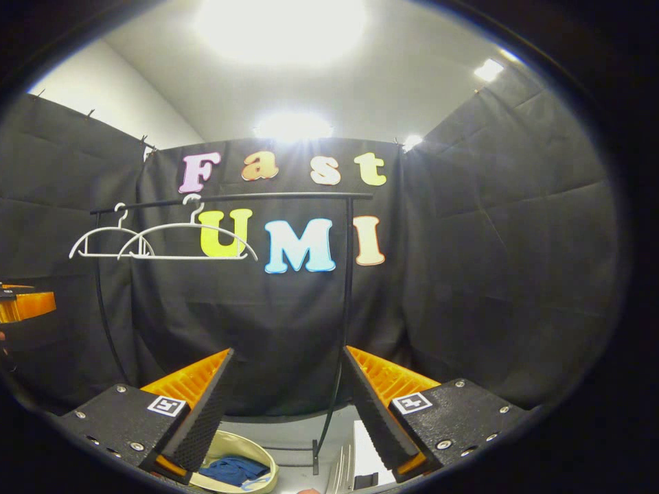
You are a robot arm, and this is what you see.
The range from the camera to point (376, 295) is 118.1 centimetres.
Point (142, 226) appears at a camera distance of 97.8 centimetres.
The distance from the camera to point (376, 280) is 118.2 centimetres.
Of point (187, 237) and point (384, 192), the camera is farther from point (384, 192).
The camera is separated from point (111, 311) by 66.7 centimetres.
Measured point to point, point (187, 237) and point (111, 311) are 67.1 centimetres apart.
